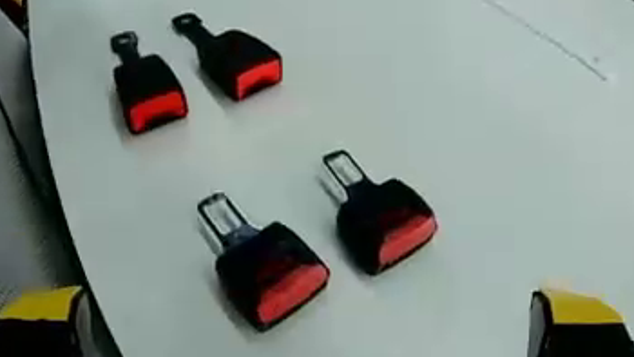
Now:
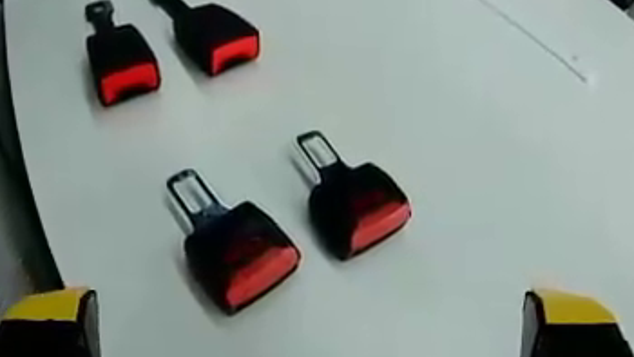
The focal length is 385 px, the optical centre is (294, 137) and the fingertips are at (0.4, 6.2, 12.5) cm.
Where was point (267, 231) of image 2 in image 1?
[295, 249]
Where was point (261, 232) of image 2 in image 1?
[290, 251]
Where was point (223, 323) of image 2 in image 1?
[255, 340]
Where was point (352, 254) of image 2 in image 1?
[380, 269]
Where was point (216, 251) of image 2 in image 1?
[247, 271]
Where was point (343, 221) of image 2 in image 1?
[370, 237]
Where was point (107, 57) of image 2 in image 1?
[135, 86]
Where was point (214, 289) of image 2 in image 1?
[246, 307]
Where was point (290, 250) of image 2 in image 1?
[319, 268]
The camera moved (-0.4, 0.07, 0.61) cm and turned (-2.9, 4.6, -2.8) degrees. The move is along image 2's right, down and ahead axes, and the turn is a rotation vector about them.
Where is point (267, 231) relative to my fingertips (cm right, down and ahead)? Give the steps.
Match in image 1: (295, 249)
Lens distortion: small
Without the rotation = (295, 249) rotated by (2.9, -4.6, 2.8) degrees = (259, 228)
Parallax in x = 259 - 267 = -8 px, too small to triangulate
Estimated depth ≈ 20.6 cm
Right of the camera = (x - centre x) · depth / focal length = (267 - 294) · 20.6 / 385 = -1.4 cm
Down from the camera = (y - centre y) · depth / focal length = (231 - 137) · 20.6 / 385 = 5.0 cm
From the fingertips = (right, down, depth) - fingertips = (-1.4, 5.0, 20.6) - (0.4, 6.2, 12.5) = (-1.8, -1.2, 8.1) cm
Between the fingers? no
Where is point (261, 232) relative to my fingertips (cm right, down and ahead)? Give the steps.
Match in image 1: (290, 251)
Lens distortion: small
Without the rotation = (290, 251) rotated by (2.9, -4.6, 2.8) degrees = (254, 229)
Parallax in x = 254 - 261 = -7 px, too small to triangulate
Estimated depth ≈ 20.5 cm
Right of the camera = (x - centre x) · depth / focal length = (261 - 294) · 20.5 / 385 = -1.8 cm
Down from the camera = (y - centre y) · depth / focal length = (232 - 137) · 20.5 / 385 = 5.1 cm
From the fingertips = (right, down, depth) - fingertips = (-1.8, 5.1, 20.5) - (0.4, 6.2, 12.5) = (-2.2, -1.1, 8.0) cm
Between the fingers? no
